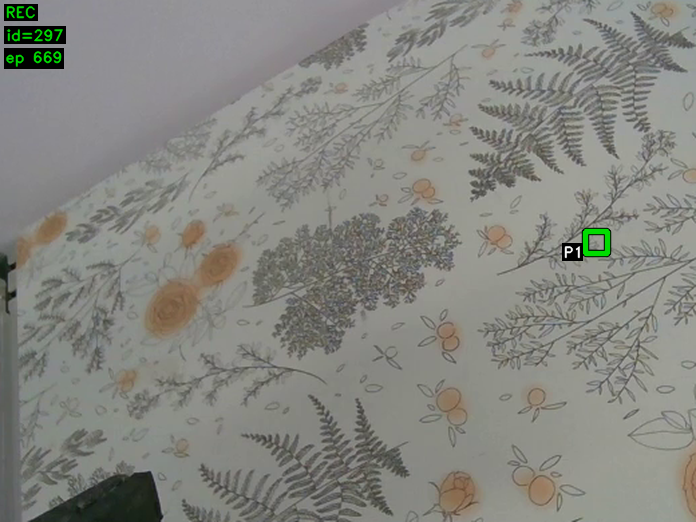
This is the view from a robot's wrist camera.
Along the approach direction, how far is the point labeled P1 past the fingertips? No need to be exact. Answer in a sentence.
To be level with the point labeled P1, the gripper must still advance 21 cm.
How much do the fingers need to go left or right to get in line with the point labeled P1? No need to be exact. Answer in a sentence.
Laterally, the point labeled P1 lies away from the gripper tips by 9 cm to the right.
